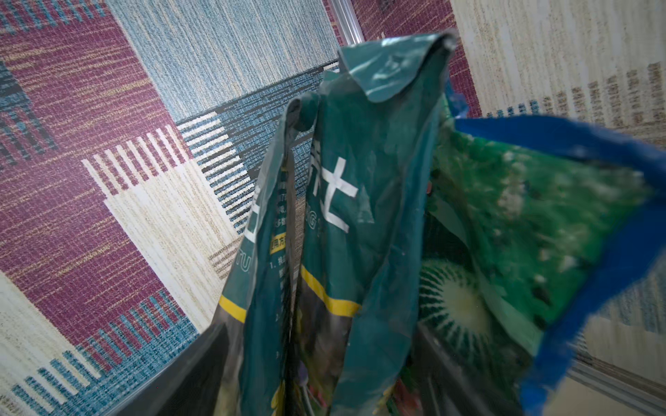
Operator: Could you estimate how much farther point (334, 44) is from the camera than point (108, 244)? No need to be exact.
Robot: 0.13 meters
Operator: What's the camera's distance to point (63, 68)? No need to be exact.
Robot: 0.30 meters
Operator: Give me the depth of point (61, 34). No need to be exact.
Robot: 0.30 meters
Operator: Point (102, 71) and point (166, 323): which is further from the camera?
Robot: Point (166, 323)
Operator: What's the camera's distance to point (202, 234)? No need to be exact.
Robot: 0.39 meters
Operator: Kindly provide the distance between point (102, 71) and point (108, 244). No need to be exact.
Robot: 0.23 meters
